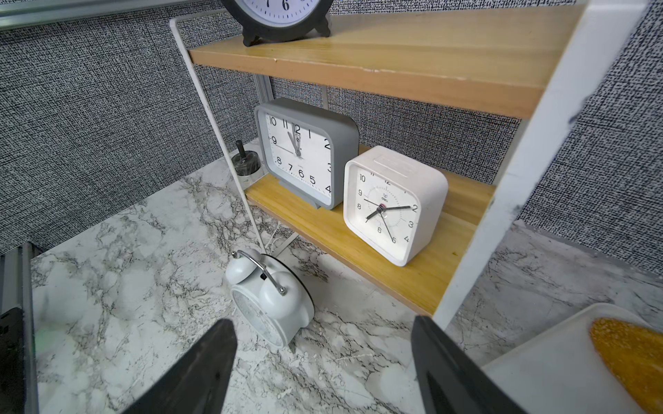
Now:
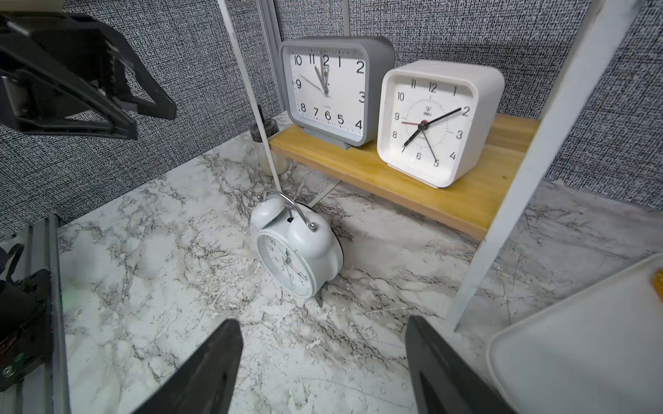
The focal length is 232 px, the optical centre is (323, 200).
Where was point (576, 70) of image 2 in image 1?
[480, 235]
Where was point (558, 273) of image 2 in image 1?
[511, 320]
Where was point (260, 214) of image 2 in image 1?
[235, 270]
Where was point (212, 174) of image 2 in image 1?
[194, 200]
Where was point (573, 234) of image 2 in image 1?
[527, 278]
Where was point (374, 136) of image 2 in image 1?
[341, 203]
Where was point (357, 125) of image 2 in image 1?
[327, 189]
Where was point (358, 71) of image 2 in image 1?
[326, 147]
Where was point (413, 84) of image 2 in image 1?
[372, 173]
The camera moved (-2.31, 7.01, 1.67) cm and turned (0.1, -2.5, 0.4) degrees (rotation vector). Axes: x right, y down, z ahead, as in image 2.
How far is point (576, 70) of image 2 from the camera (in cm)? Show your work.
Match in image 1: (480, 235)
Lens distortion: small, but non-square pixels can throw off triangulation
Depth: about 10.1 cm
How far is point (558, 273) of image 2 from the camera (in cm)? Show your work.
Match in image 1: (511, 320)
Lens distortion: small, but non-square pixels can throw off triangulation
Depth: about 30.6 cm
